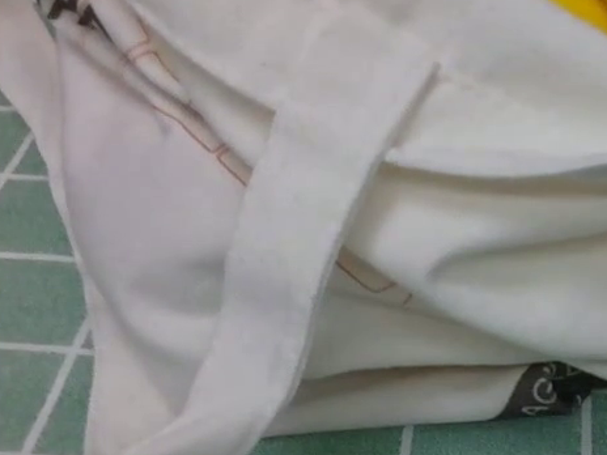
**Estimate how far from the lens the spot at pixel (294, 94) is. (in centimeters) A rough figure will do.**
~26 centimeters

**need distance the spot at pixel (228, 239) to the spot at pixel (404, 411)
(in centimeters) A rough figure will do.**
~7 centimeters

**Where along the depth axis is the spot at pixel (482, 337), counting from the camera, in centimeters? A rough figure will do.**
~29 centimeters

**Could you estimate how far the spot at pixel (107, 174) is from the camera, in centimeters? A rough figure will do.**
~31 centimeters

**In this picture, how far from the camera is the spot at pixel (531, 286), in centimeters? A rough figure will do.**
~26 centimeters

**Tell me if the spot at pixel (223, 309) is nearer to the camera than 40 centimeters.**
Yes

